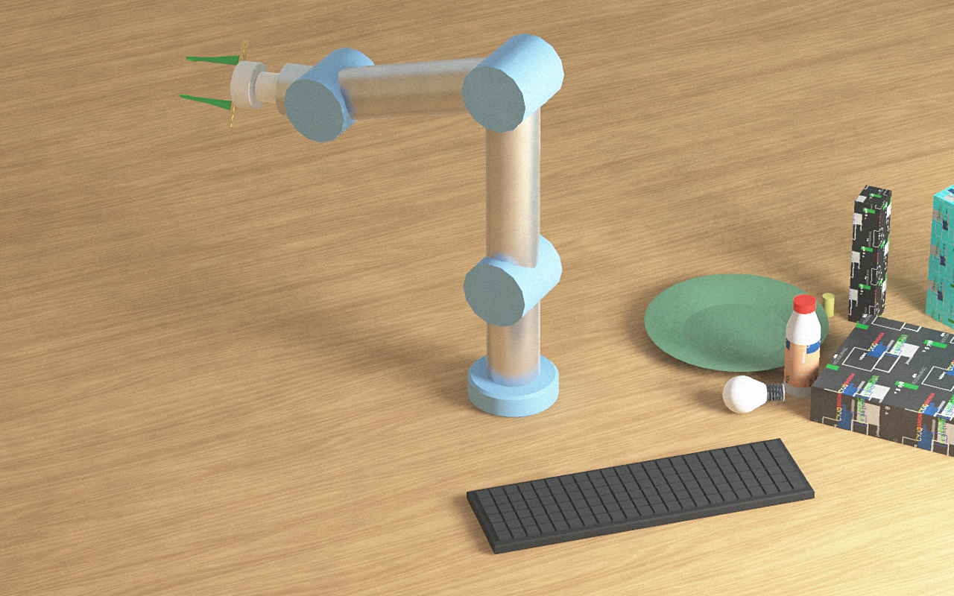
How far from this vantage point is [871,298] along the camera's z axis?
499.1 cm

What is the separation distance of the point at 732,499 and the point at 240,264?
0.915 metres

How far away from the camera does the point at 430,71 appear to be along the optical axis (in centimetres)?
467.3

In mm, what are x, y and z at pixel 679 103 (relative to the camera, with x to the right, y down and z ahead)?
(315, -304, 5572)

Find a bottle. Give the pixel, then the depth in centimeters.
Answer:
[802,347], 482.2 centimeters

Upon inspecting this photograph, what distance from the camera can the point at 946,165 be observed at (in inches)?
212.55

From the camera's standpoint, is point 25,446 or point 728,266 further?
point 728,266

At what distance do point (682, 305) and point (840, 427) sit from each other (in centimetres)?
35.9

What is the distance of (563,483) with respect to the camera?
15.299 feet

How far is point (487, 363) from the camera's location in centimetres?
483.7

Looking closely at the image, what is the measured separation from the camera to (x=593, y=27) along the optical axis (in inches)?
227.94

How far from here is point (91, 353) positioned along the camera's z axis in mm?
4971

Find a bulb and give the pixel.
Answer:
(750, 393)

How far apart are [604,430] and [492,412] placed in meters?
0.154

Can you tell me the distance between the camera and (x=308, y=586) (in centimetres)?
450.4

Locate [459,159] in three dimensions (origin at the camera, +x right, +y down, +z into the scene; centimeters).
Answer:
(-2.7, -21.0, 542.6)

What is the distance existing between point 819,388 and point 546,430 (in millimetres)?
369

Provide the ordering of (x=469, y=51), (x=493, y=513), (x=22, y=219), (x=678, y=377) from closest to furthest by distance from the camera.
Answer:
(x=493, y=513)
(x=678, y=377)
(x=22, y=219)
(x=469, y=51)

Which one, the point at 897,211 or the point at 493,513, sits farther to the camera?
the point at 897,211
